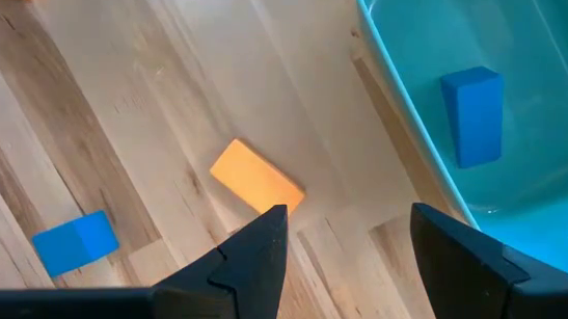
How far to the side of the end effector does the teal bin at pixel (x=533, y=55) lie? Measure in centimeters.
Right: 13.8 cm

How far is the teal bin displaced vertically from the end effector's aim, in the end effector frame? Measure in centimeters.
Up: 4.2 cm

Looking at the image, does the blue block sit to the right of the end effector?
No

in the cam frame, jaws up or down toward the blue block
Down

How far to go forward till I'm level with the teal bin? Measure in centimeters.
About 14.8 cm

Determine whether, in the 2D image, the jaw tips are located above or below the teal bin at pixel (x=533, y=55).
Below

